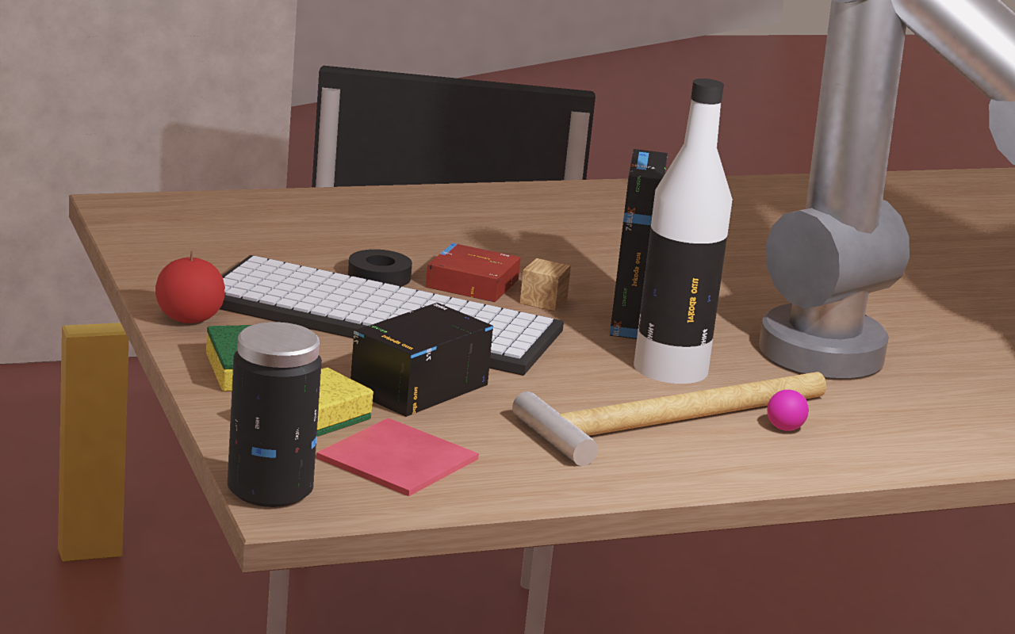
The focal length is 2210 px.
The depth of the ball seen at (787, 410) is 210 centimetres.
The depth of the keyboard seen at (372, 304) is 228 centimetres.
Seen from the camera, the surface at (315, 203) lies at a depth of 260 centimetres.
